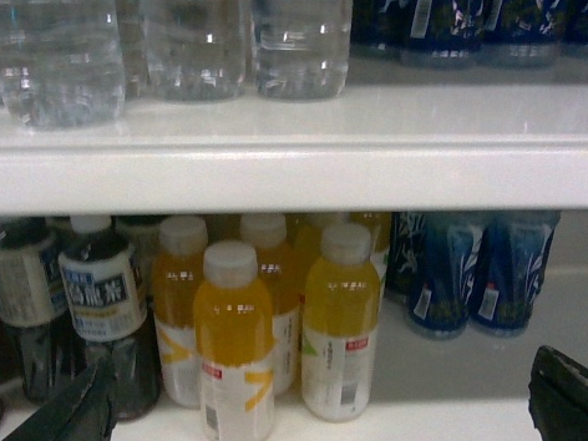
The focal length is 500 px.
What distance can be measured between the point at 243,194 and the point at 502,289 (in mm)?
420

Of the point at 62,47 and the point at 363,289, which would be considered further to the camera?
the point at 363,289

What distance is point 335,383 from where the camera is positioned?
1.401ft

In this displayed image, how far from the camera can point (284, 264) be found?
1.416 feet

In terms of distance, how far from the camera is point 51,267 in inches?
16.28

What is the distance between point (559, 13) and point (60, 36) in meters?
0.394

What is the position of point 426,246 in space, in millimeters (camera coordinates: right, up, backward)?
(144, -29, -548)

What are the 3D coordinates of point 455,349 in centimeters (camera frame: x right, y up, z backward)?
(18.3, -14.7, -56.0)

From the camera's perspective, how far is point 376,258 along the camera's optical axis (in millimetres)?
484

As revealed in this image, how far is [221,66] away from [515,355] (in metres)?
0.451

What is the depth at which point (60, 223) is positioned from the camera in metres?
0.406

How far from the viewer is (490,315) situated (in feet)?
1.877

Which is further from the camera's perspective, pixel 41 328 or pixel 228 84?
pixel 41 328

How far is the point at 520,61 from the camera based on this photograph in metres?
0.447

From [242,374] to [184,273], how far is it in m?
0.096

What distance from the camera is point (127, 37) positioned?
30.6cm

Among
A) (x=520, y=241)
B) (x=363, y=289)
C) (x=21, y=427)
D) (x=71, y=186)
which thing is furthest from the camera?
(x=520, y=241)
